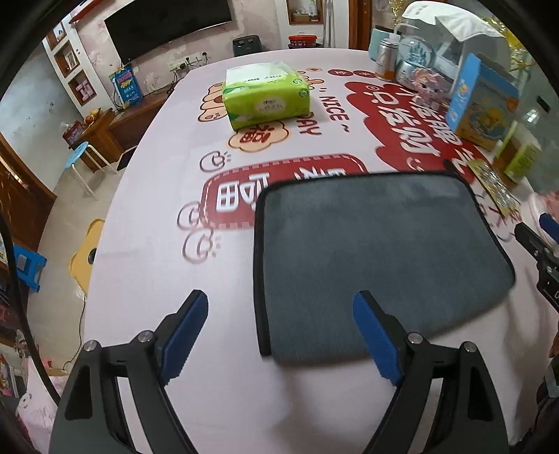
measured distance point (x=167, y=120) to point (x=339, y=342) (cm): 51
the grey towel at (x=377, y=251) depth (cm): 19
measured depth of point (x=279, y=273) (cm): 18
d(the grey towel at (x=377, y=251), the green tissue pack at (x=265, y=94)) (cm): 27
